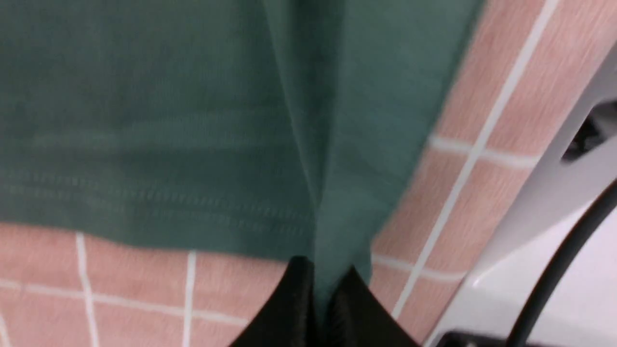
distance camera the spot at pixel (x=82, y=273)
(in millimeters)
172 millimeters
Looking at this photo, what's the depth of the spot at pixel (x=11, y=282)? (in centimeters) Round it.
18 centimeters
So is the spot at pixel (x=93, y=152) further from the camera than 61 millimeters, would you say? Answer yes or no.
yes
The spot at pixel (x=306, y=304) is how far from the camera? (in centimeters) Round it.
9 centimeters
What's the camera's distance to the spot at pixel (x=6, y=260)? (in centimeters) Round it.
17 centimeters
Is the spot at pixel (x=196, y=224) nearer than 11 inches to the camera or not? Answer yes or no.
yes
